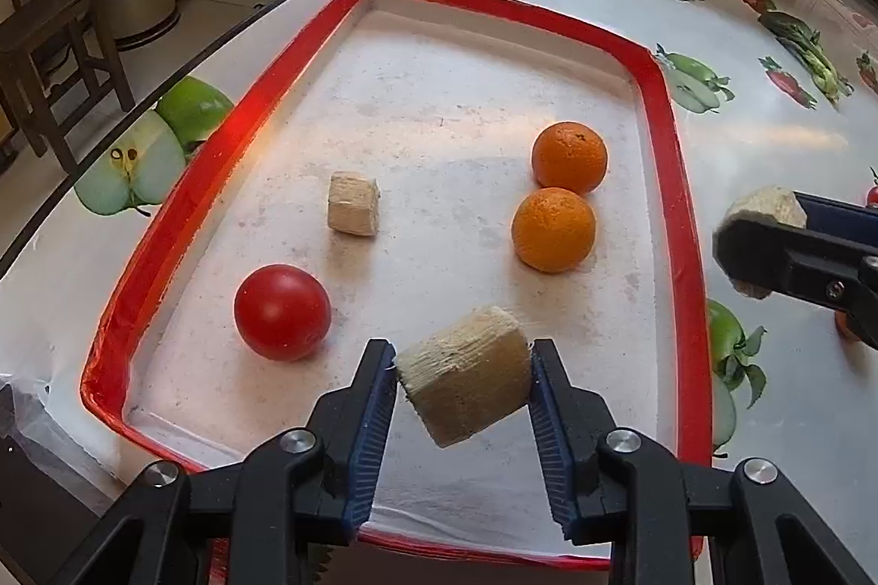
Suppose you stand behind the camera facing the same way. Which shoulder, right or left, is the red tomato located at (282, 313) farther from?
right
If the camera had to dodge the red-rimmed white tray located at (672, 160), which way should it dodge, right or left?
left
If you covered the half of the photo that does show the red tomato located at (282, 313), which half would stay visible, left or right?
right
